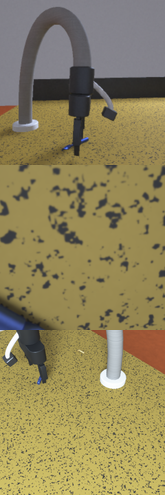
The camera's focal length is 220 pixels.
[INFO] camera range to the spot at pixel x=137, y=244: 92 millimetres
[INFO] viewer distance to the spot at pixel x=160, y=316: 111 millimetres
[INFO] spatial distance the spot at pixel x=71, y=310 to the spot at pixel x=92, y=261: 28 millimetres
[INFO] range to the spot at pixel x=92, y=261: 95 millimetres
[INFO] measured distance the spot at pixel x=156, y=229 to the spot at pixel x=2, y=326: 76 millimetres
[INFO] estimated depth of the spot at pixel x=137, y=181: 81 millimetres
